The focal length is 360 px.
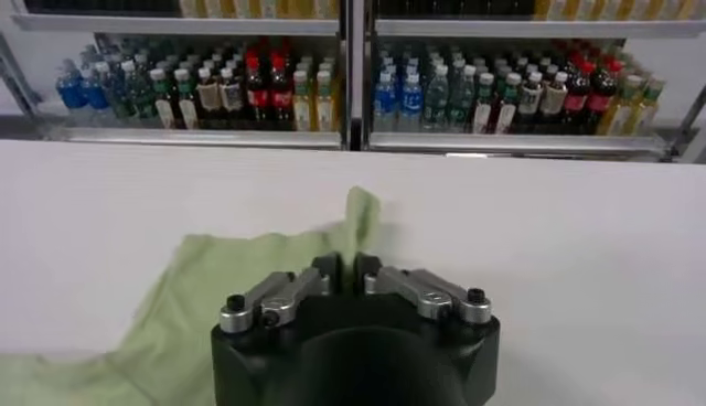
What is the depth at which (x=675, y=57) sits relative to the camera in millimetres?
1058

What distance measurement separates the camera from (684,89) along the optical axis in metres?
1.064

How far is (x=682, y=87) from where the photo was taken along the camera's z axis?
106.6 centimetres
